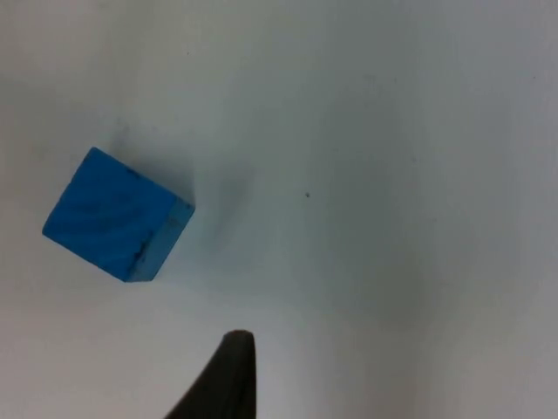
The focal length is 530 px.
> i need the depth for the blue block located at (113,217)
0.259 meters
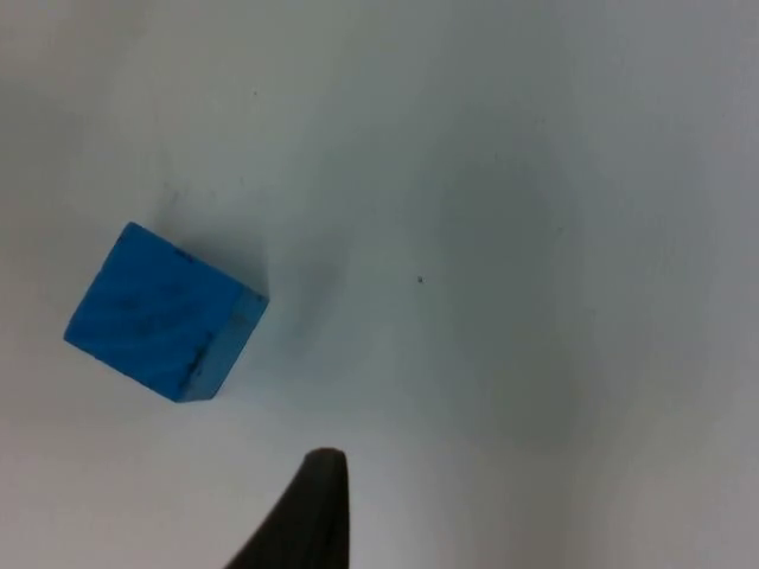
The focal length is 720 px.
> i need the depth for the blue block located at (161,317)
0.261 meters
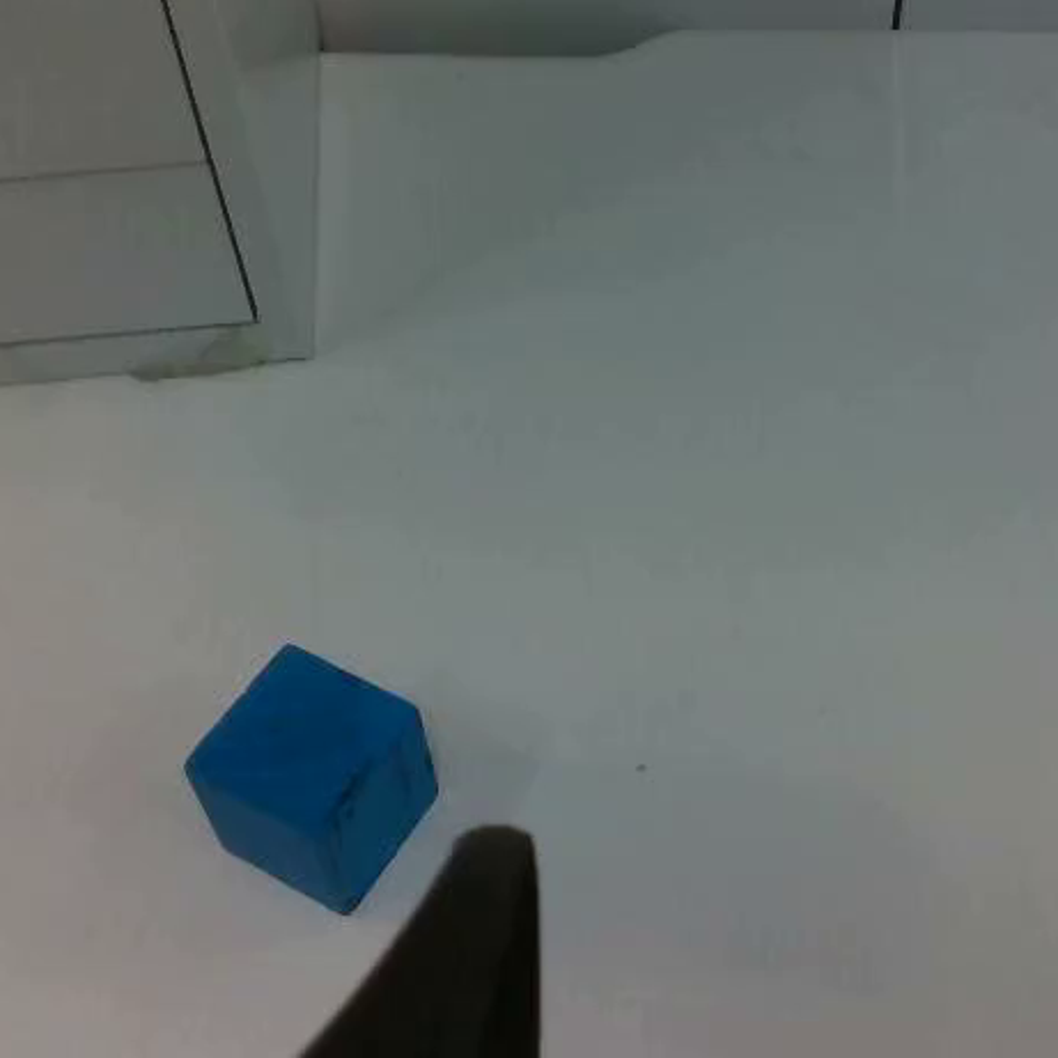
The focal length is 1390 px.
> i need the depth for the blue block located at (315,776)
0.394 meters
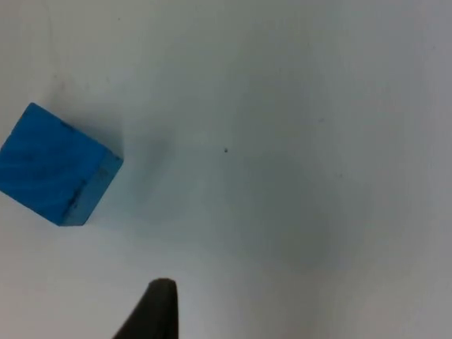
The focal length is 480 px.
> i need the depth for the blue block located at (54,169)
0.257 meters
